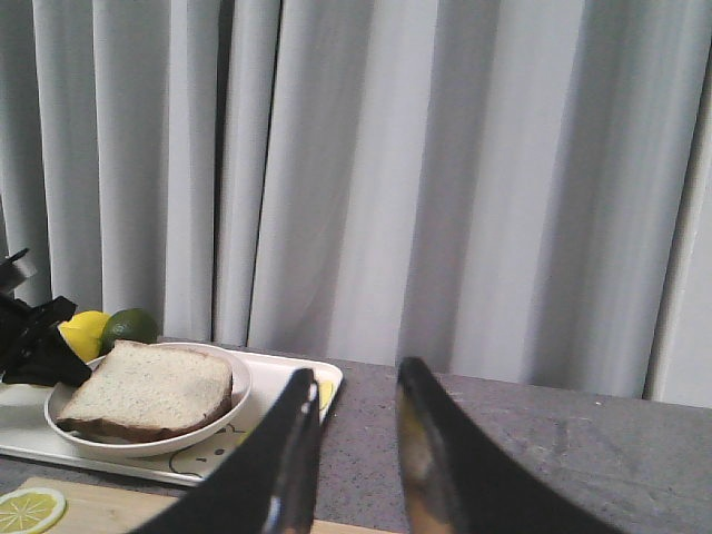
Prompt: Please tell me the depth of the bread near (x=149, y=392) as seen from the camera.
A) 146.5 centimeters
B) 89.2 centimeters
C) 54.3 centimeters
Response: C

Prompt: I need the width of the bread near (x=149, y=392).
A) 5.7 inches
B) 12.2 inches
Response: A

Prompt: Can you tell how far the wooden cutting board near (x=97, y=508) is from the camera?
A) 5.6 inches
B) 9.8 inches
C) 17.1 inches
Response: C

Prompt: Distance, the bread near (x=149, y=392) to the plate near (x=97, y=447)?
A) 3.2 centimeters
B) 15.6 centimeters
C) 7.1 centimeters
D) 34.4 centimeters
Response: C

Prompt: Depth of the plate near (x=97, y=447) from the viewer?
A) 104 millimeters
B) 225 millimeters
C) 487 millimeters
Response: C

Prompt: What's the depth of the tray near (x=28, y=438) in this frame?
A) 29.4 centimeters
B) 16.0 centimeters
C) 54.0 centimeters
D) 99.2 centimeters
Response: C

